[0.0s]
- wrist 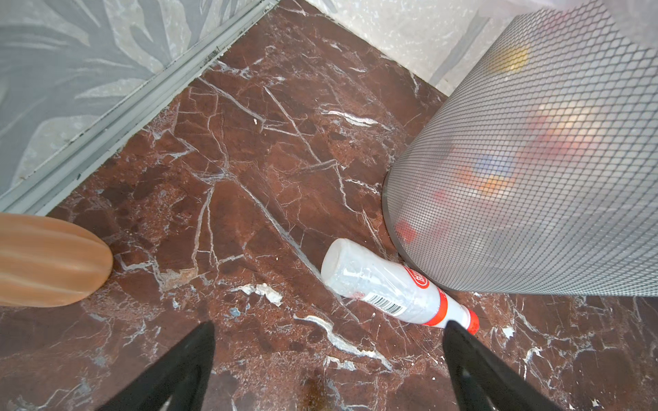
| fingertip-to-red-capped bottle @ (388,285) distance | 16.0 cm. |
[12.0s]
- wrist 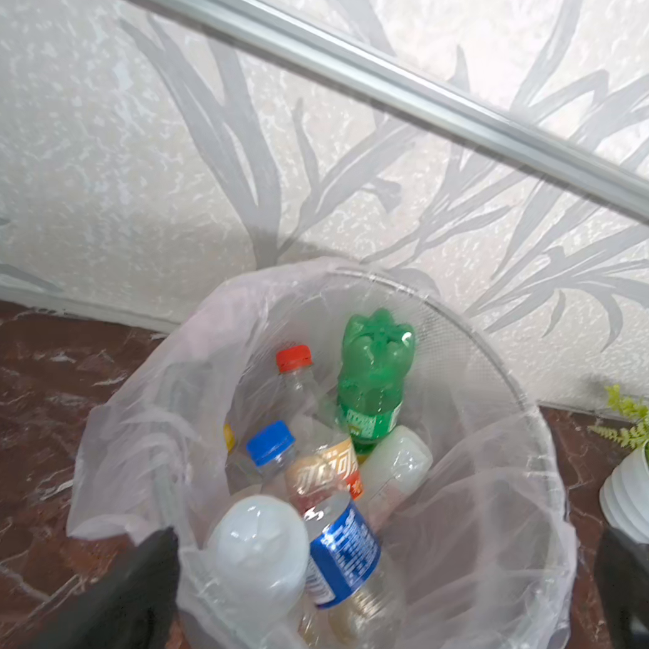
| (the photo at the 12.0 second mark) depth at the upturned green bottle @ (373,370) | 34.4 cm. |
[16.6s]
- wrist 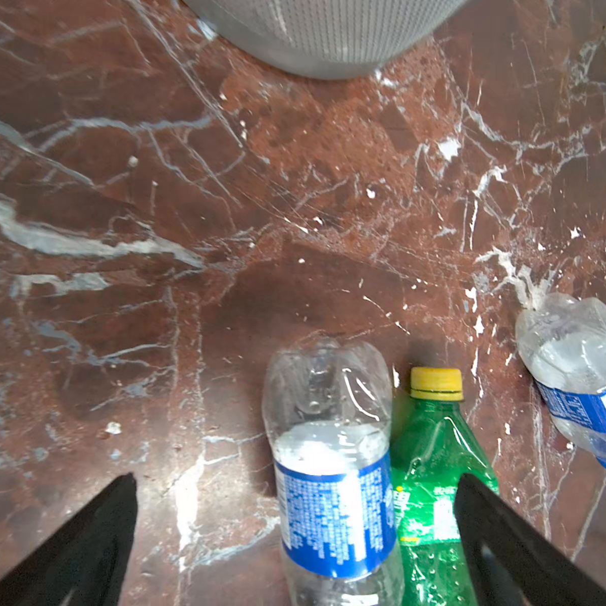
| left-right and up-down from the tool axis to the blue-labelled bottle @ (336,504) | 1.8 cm to the right and 4.7 cm down. |
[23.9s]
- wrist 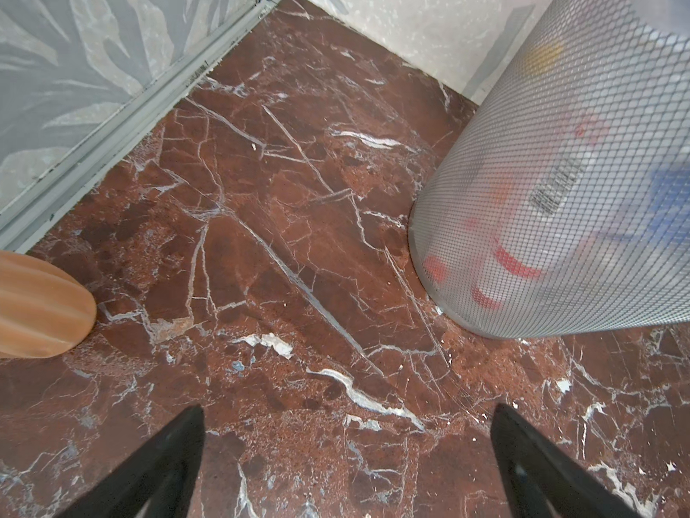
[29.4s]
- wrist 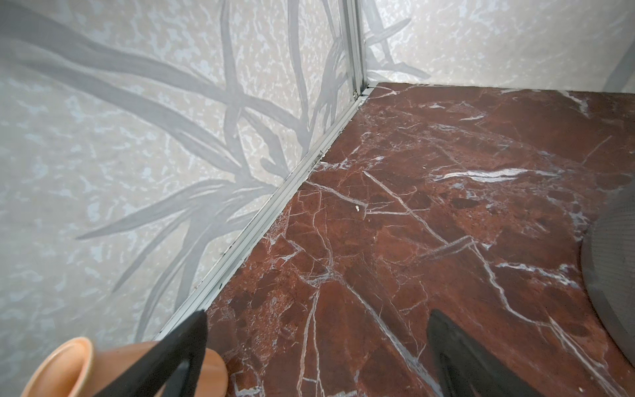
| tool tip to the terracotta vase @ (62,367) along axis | 1.2 cm. |
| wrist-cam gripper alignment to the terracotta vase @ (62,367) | 14.2 cm to the left and 4.8 cm down. |
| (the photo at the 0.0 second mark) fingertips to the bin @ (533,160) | 16.8 cm. |
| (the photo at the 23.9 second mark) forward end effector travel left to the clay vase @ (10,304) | 7.5 cm. |
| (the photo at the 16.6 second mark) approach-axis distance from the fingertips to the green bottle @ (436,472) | 7.3 cm. |
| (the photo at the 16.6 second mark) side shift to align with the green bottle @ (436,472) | 8.4 cm to the right. |
